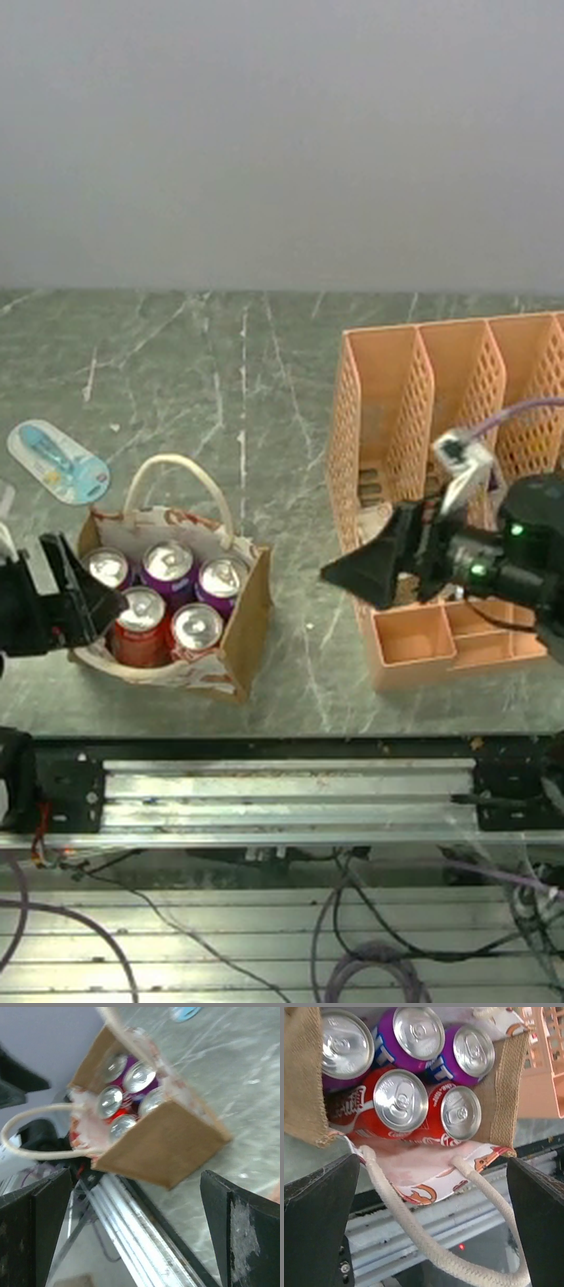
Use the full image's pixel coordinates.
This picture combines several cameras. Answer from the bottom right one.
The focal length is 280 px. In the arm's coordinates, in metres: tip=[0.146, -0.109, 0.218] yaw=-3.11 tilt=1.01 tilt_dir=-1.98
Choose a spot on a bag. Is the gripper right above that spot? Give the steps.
Bag: at (300, 1067)
Spot straight below the gripper: (356, 1139)
Offset right in the picture ≈ -0.054 m
Offset up in the picture ≈ 0.056 m
Picture right, in the arm's axes = (cos(yaw), sin(yaw)) = (cos(-3.11), sin(-3.11)) = (-1.000, -0.032)
Picture up, in the arm's axes = (-sin(yaw), cos(yaw)) = (0.032, -1.000)
Move = offset right × picture right + offset up × picture up = -0.054 × (-1.000, -0.032) + 0.056 × (0.032, -1.000) = (0.056, -0.054) m
New position = tip + move = (0.146, -0.109) + (0.056, -0.054) = (0.202, -0.163) m
Length of the move = √(0.056² + (-0.054)²) = 0.078 m
Lined up (within 0.02 m)? 0.078 ≥ 0.02, so no
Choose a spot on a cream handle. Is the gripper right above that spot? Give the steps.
Cream handle: at (412, 1225)
Spot straight below the gripper: (356, 1139)
Offset right in the picture ≈ -0.002 m
Offset up in the picture ≈ -0.045 m
Picture right, in the arm's axes = (cos(yaw), sin(yaw)) = (cos(-3.11), sin(-3.11)) = (-1.000, -0.032)
Picture up, in the arm's axes = (-sin(yaw), cos(yaw)) = (0.032, -1.000)
Move = offset right × picture right + offset up × picture up = -0.002 × (-1.000, -0.032) + (-0.045) × (0.032, -1.000) = (0.001, 0.045) m
New position = tip + move = (0.146, -0.109) + (0.001, 0.045) = (0.147, -0.064) m
Length of the move = √(0.001² + 0.045²) = 0.045 m
Lined up (within 0.02 m)? 0.045 ≥ 0.02, so no
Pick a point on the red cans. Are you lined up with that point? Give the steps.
Red cans: at (401, 1099)
Spot straight below the gripper: (356, 1139)
Offset right in the picture ≈ 0.023 m
Offset up in the picture ≈ 0.035 m
Picture right, in the arm's axes = (cos(yaw), sin(yaw)) = (cos(-3.11), sin(-3.11)) = (-1.000, -0.032)
Picture up, in the arm's axes = (-sin(yaw), cos(yaw)) = (0.032, -1.000)
Move = offset right × picture right + offset up × picture up = 0.023 × (-1.000, -0.032) + 0.035 × (0.032, -1.000) = (-0.022, -0.036) m
New position = tip + move = (0.146, -0.109) + (-0.022, -0.036) = (0.124, -0.145) m
Length of the move = √((-0.022)² + (-0.036)²) = 0.042 m
Lined up (within 0.02 m)? 0.042 ≥ 0.02, so no
